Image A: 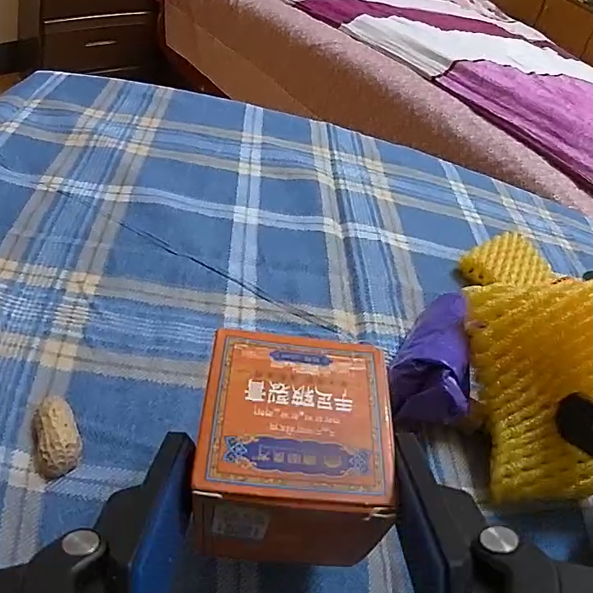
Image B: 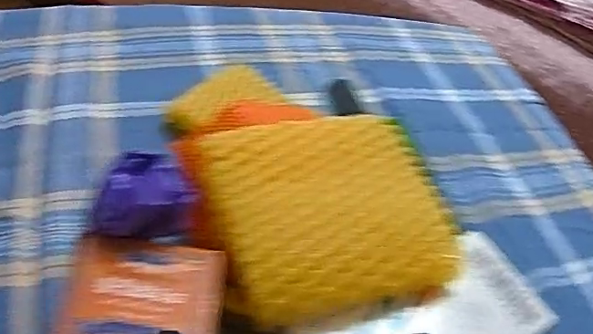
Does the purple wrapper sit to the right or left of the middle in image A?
right
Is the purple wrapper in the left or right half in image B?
left
